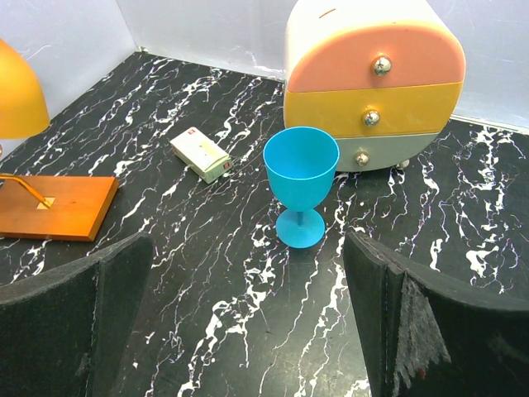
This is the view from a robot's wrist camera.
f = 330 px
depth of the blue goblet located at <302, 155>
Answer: 41.1 centimeters
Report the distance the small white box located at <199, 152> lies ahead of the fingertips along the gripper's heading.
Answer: 34.4 centimeters
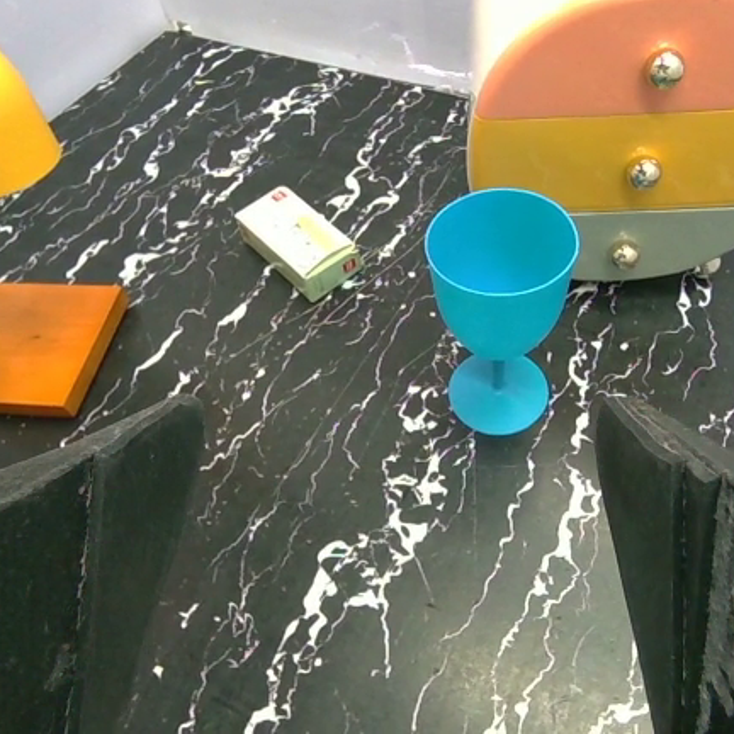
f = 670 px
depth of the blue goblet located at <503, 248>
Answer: 41.8 centimeters
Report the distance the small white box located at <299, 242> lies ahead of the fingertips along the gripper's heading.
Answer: 33.8 centimeters
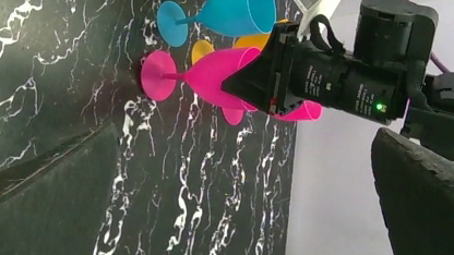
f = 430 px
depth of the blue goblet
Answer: 58.0 centimeters
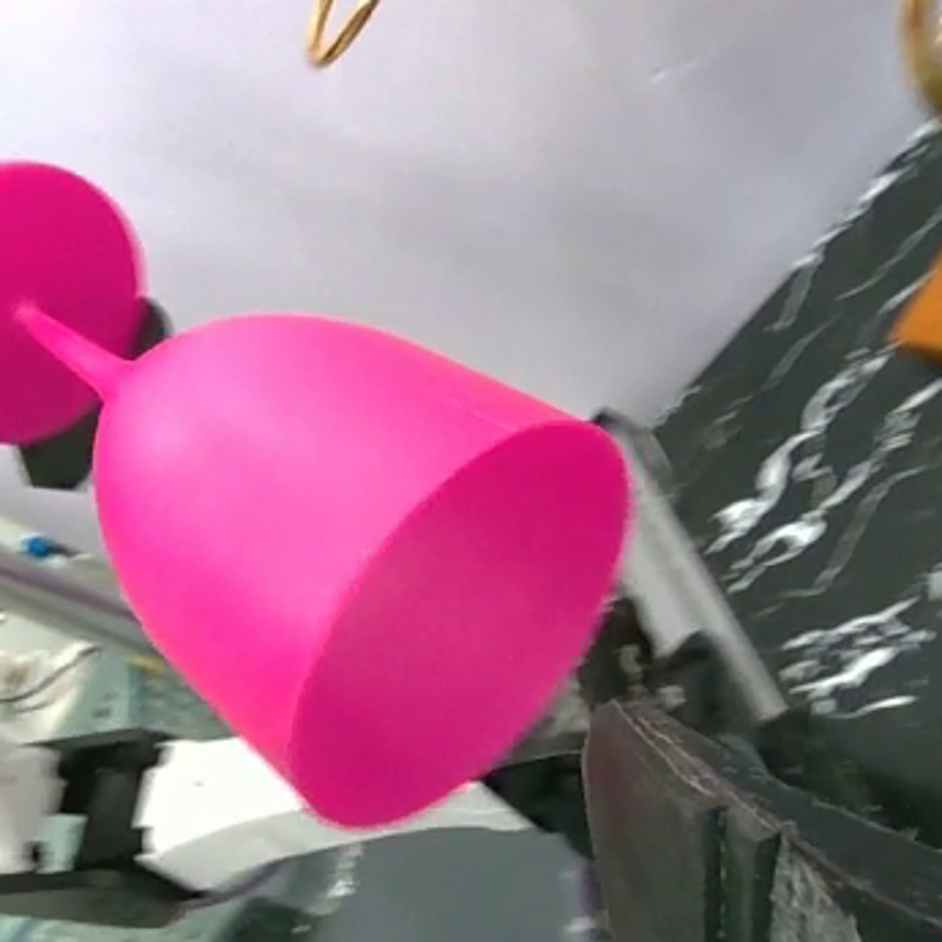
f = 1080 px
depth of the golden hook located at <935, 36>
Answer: 33.4 centimeters
